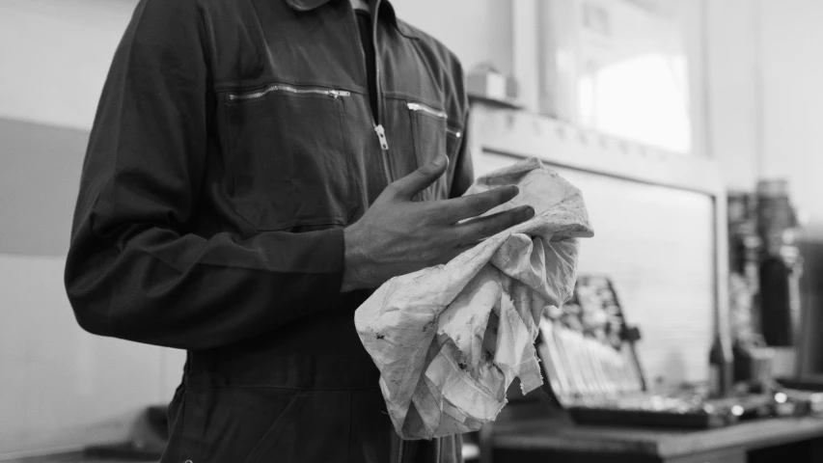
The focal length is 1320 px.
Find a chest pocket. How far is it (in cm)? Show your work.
Position in the image: (289, 157)
Opposite edges: (272, 84), (309, 225)
Size in pixels = √((309 − 272)² + (225 − 84)²) = 146 px
Actual size ≈ 16.0 cm
Depth = focal length × actual size / size in pixels = 1320 × 16.0 / 146 = 144.7 cm
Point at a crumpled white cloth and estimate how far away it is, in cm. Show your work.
Position in the image: (476, 313)
Opposite edges: (395, 426), (570, 185)
Size in pixels = √((570 − 395)² + (426 − 185)²) = 298 px
Actual size ≈ 29.8 cm
Depth = focal length × actual size / size in pixels = 1320 × 29.8 / 298 = 132.0 cm
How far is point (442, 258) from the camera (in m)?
1.354
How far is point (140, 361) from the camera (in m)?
2.019
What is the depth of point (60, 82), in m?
1.966
